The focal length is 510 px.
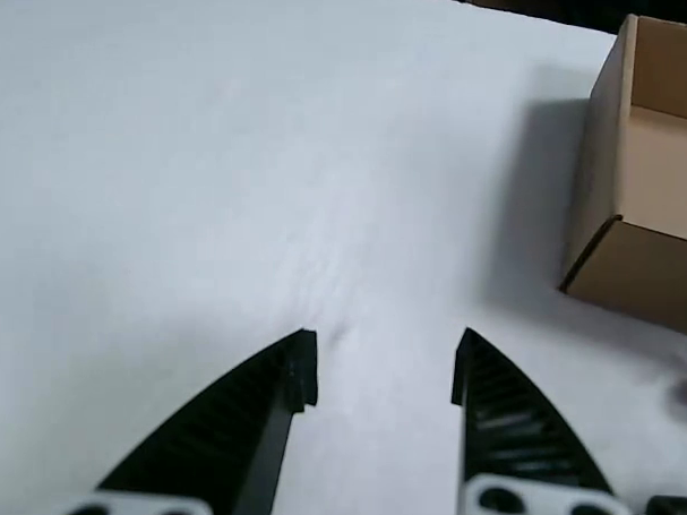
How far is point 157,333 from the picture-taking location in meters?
0.206

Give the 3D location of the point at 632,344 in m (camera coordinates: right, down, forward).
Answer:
(0.120, 0.036, 0.213)

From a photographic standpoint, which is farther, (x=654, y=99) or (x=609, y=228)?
(x=654, y=99)

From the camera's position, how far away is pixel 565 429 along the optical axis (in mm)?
91

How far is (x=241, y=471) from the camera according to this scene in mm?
82

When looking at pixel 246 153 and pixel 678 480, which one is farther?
pixel 246 153

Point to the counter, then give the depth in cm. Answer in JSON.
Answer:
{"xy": [206, 159], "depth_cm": 26.5}

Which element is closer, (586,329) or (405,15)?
(586,329)

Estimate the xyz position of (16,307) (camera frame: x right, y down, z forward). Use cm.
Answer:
(-13.5, 2.1, 21.1)

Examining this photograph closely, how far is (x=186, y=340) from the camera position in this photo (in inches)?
8.05

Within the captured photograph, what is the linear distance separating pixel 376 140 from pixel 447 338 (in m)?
0.123

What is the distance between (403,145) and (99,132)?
0.536 ft

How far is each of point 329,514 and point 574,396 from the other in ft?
0.337

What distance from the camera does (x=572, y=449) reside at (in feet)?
0.280

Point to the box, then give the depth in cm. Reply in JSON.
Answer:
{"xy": [646, 205], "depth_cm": 26.8}

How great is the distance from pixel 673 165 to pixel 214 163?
0.832ft

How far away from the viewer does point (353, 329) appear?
8.28 inches

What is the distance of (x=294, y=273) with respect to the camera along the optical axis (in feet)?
0.740

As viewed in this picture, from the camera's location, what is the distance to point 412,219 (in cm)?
24.8
